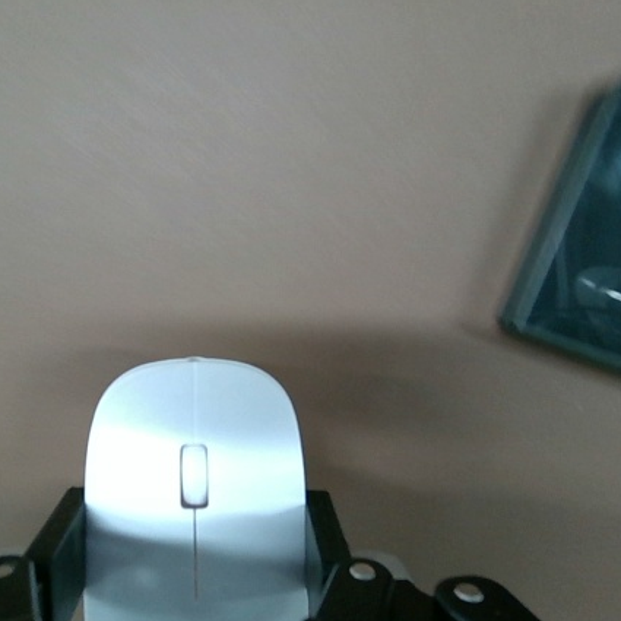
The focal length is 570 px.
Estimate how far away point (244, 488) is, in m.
0.13
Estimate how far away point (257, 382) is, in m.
0.14
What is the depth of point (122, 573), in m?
0.13
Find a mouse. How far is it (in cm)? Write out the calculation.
Pixel: (193, 455)
Endpoints: (85, 503), (305, 501)
Size in pixels = √((305 - 85)² + (503 - 501)²) = 220 px
True size ≈ 5.1 cm
Distance = focal length × true size / size in pixels = 570 × 5.1 / 220 = 13.2 cm
